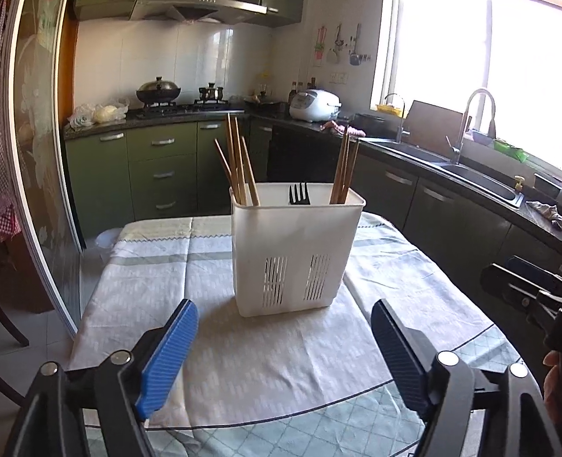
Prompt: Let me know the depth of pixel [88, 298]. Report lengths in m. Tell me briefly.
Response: Maybe 1.16 m.

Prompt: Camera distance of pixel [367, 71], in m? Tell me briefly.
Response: About 1.59 m.

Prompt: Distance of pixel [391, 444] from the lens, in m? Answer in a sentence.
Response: It's roughly 0.19 m from the lens.

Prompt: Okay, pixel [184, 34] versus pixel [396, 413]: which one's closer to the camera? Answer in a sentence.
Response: Pixel [396, 413] sits closer.

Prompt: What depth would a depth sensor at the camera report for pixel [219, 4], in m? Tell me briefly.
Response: 1.34 m or so.

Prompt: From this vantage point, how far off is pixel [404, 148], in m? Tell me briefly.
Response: Maybe 1.35 m.

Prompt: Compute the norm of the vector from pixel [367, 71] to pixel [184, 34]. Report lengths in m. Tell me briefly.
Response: About 1.47 m apart.

